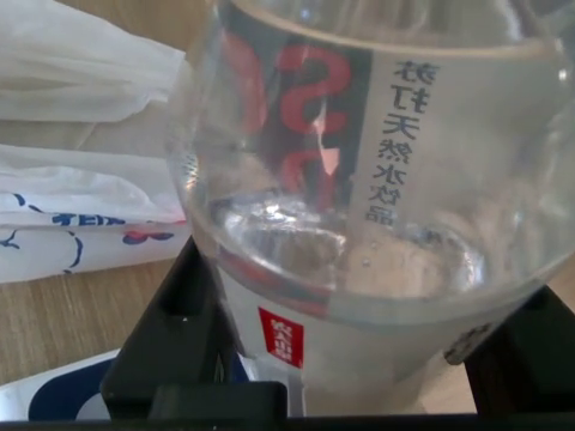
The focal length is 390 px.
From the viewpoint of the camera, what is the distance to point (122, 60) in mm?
302

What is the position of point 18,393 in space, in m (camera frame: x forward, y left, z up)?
(0.138, 0.094, -0.062)

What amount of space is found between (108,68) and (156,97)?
0.149 ft

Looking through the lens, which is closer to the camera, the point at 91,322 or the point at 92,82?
the point at 91,322

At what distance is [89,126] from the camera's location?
0.945ft

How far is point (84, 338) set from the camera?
0.216 meters

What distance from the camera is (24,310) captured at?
7.98 inches

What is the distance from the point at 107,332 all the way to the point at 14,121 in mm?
150

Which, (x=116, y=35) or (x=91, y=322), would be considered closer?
(x=91, y=322)

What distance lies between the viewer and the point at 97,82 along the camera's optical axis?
291mm

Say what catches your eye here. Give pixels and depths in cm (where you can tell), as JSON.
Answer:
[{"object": "bag", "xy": [26, 72], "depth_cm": 25.7}, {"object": "bottle", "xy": [399, 180]}]

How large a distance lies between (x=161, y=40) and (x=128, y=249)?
0.321 m

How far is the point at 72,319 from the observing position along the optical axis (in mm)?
217

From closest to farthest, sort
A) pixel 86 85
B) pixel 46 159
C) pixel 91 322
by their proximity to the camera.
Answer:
pixel 46 159 → pixel 91 322 → pixel 86 85

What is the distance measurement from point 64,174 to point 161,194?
47 mm

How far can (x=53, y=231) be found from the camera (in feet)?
0.601

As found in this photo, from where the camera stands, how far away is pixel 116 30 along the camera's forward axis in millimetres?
307

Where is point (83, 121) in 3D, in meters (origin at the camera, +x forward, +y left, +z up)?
(0.287, 0.149, 0.069)
